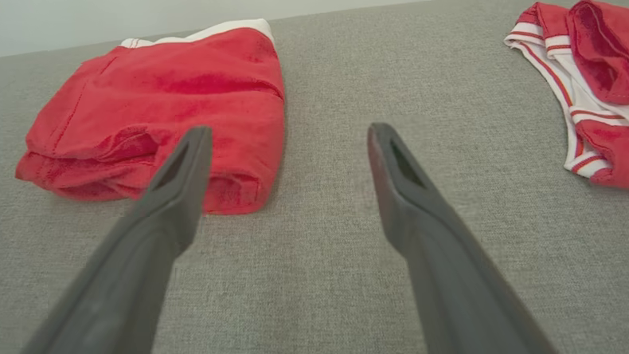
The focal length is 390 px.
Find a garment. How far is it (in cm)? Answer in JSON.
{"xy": [162, 86], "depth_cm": 26.2}
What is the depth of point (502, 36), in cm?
34.1
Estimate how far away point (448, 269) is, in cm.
6.7
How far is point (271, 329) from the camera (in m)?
0.18
